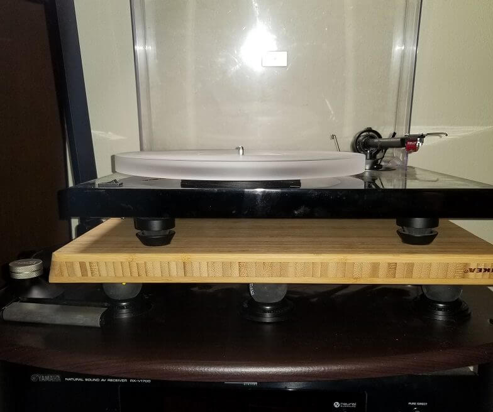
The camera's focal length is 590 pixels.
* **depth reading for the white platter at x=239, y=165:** 64.5 centimetres.
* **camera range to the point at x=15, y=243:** 85.3 centimetres.
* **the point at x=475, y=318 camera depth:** 72.9 centimetres.
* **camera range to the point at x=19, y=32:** 87.1 centimetres.
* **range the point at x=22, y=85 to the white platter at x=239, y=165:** 42.2 centimetres.
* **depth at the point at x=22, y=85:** 87.8 centimetres.
